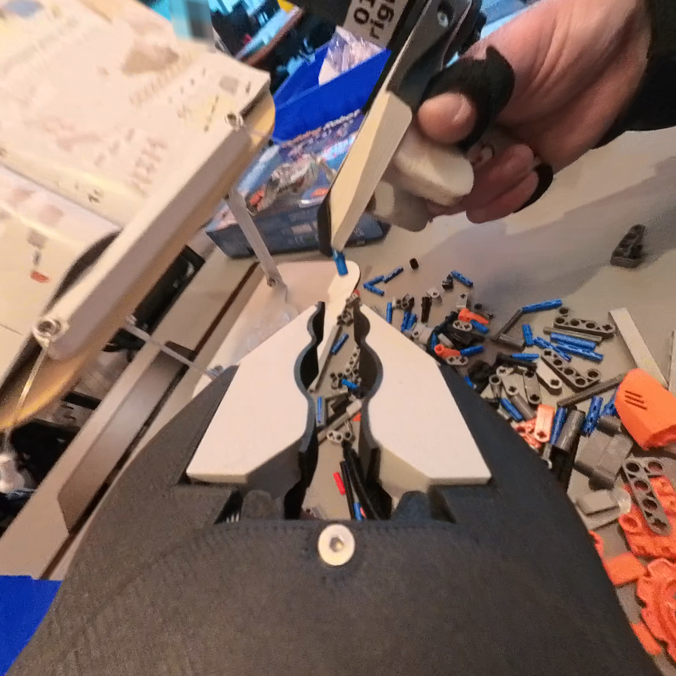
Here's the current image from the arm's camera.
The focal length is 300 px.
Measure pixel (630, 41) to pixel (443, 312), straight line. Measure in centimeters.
17.4 centimeters
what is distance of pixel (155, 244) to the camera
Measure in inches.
7.9 inches
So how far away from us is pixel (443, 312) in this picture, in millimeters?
257 millimeters
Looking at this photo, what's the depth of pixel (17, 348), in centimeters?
16.5 centimeters
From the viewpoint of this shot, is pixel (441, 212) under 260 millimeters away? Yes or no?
Yes
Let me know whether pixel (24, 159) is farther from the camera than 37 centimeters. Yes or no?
No
